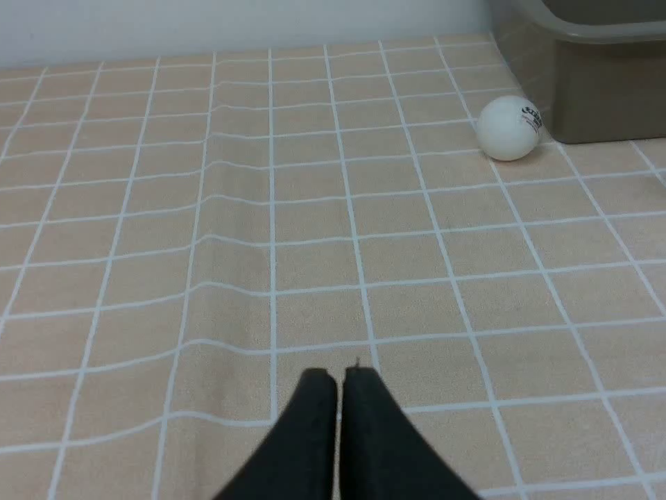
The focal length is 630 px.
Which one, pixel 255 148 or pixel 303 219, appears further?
pixel 255 148

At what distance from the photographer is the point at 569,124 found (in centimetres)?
40.3

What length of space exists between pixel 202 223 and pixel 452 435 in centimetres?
19.0

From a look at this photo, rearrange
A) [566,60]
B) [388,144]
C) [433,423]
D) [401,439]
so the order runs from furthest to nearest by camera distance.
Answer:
[388,144], [566,60], [433,423], [401,439]

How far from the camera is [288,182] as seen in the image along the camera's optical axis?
0.399 metres

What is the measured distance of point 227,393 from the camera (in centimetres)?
28.0

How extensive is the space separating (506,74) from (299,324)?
0.295 meters

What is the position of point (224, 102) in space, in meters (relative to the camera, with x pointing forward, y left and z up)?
(0.477, 0.083, 0.112)

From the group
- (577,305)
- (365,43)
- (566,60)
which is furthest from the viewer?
(365,43)

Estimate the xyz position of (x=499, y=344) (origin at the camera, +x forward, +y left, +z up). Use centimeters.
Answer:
(29.6, -7.9, -4.5)

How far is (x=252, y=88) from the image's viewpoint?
0.493m

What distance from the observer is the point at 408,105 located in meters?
0.464

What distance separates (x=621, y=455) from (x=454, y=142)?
0.235 m

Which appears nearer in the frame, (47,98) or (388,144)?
(388,144)

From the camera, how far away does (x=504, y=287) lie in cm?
32.4

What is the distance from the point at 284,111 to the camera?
46.6 cm

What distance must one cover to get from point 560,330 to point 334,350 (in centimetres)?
10.8

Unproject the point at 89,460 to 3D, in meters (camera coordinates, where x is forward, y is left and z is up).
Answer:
(0.258, 0.101, -0.087)

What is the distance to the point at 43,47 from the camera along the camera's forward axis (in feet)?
1.778

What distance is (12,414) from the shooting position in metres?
0.276

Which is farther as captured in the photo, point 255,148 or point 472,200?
point 255,148

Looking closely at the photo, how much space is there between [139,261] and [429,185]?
180 millimetres

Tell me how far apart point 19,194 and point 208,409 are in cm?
21.9
